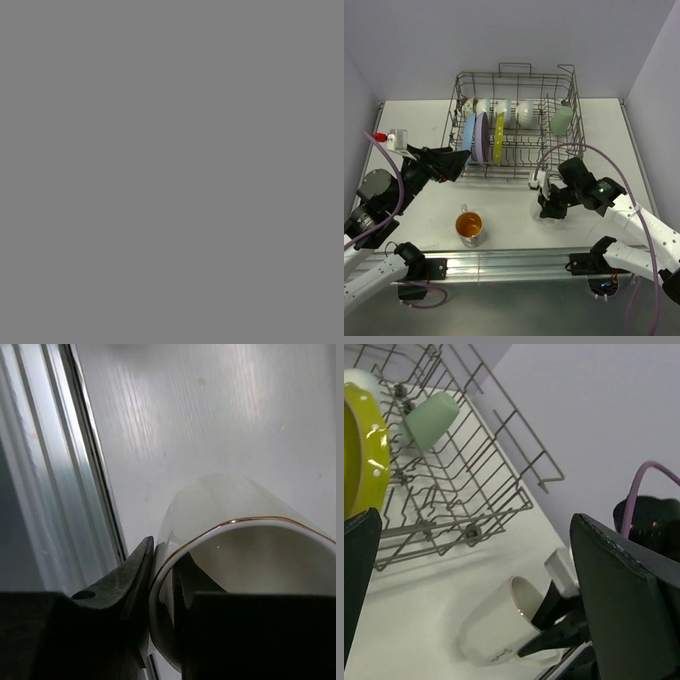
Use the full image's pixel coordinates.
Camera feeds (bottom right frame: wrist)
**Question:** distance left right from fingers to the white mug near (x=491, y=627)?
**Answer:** Roughly 0.4 inches to the right.

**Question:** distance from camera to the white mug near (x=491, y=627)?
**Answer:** That's 17.7 inches.

